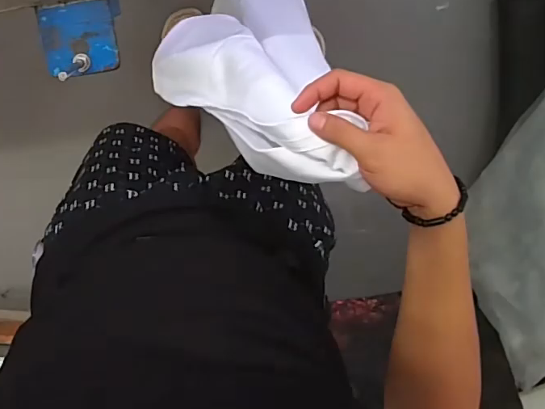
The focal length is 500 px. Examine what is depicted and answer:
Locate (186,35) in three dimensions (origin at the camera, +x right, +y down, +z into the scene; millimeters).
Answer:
(-110, -226, 636)

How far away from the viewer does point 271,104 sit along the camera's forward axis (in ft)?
1.578

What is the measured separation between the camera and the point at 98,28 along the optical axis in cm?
42.0

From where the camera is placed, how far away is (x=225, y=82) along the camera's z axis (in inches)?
22.03

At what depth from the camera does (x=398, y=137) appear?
358 millimetres

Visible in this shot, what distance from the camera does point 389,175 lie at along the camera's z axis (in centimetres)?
35.8

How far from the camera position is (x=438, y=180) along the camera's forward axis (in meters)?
0.366

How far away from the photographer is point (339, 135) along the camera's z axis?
361mm

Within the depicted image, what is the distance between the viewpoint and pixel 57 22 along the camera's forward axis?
1.347ft

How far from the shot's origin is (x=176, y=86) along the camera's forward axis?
63.9cm
